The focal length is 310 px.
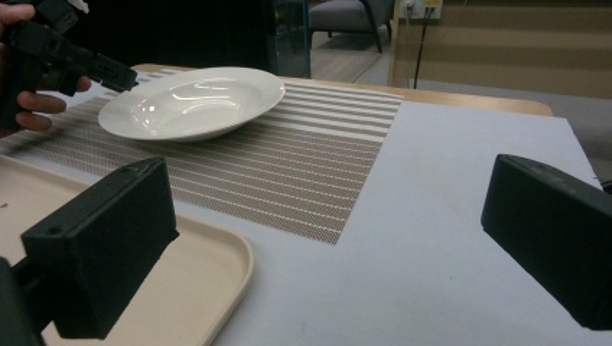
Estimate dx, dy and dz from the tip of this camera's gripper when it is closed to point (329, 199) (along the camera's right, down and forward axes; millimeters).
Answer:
(11, 16, 149)

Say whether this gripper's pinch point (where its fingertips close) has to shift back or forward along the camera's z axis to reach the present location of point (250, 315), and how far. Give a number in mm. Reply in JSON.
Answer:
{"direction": "forward", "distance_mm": 69}

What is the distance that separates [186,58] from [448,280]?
1.415 m

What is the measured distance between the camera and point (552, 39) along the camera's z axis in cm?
121.5

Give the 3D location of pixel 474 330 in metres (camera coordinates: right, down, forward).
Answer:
(0.090, 0.084, 0.166)

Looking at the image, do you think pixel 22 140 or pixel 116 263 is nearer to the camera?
pixel 116 263

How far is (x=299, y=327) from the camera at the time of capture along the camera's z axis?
0.173 metres

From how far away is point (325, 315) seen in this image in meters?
0.179

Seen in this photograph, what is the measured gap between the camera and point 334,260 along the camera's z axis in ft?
0.691

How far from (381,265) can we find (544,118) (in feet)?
0.982

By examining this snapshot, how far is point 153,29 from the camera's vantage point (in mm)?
1202

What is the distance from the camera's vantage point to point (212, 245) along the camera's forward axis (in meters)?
0.221

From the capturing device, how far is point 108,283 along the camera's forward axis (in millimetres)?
63

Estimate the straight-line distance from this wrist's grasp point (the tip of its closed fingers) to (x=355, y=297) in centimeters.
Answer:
10.3

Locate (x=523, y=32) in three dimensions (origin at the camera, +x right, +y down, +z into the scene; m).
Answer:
(0.866, -0.559, 1.237)

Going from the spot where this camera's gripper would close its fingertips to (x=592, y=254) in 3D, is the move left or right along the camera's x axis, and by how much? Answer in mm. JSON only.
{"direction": "right", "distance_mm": 48}

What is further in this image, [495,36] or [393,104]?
[495,36]

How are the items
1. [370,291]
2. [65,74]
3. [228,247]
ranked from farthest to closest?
[65,74] → [228,247] → [370,291]

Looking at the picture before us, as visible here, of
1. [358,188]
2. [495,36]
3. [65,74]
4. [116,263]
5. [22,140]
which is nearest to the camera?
[116,263]

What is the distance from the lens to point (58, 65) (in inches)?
13.33

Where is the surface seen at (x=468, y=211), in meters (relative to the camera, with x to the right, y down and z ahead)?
(0.125, 0.030, 0.240)

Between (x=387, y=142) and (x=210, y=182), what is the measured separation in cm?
18.6

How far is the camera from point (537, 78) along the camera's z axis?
1298 millimetres

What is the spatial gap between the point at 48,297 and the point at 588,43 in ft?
5.465

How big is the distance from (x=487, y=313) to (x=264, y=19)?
62.86 inches

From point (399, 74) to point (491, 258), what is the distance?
1.441 metres
